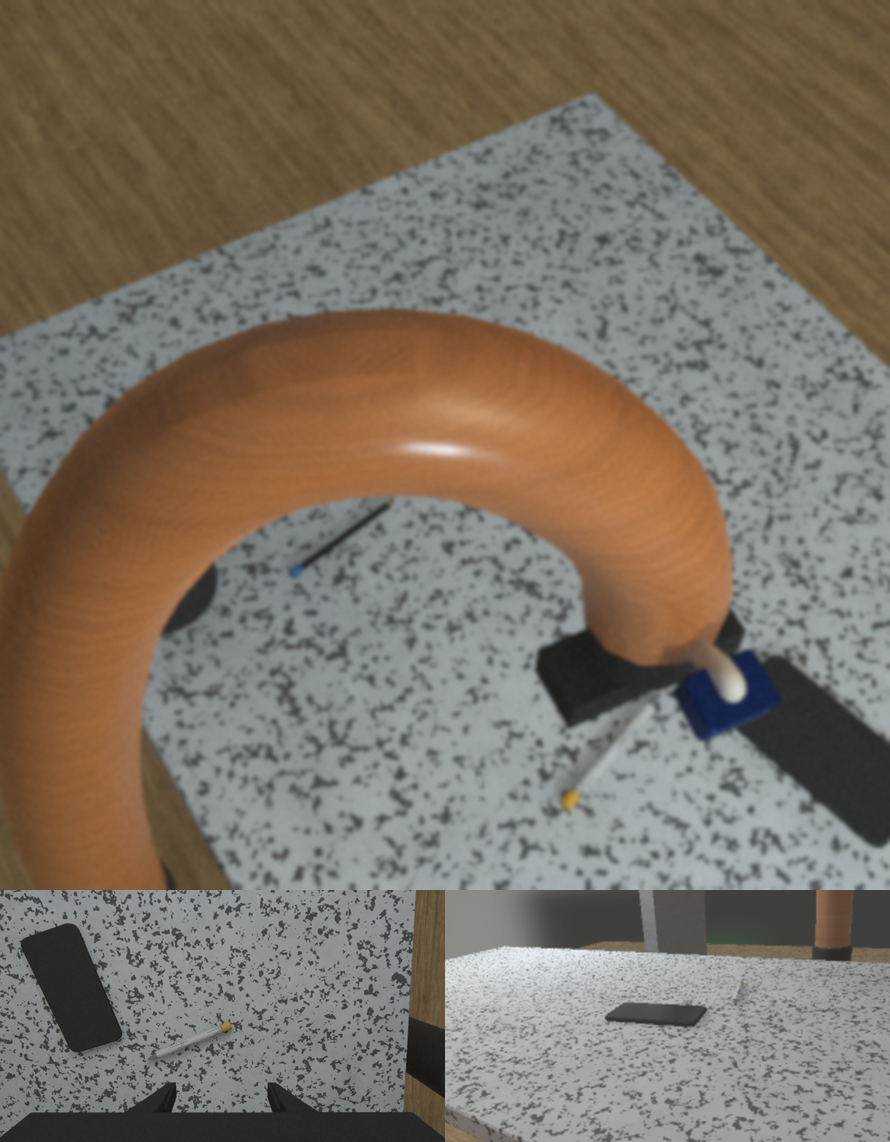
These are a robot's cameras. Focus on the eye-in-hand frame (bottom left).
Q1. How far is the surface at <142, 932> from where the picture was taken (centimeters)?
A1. Looks like 32.5 centimeters.

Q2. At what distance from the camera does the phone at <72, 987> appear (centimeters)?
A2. It's 33.5 centimeters away.

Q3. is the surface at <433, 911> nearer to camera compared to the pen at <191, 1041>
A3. No

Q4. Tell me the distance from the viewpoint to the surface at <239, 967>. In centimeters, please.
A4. Estimated at 33.4 centimeters.

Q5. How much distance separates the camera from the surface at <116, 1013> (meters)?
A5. Approximately 0.351 meters.

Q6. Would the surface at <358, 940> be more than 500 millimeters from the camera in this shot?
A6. No

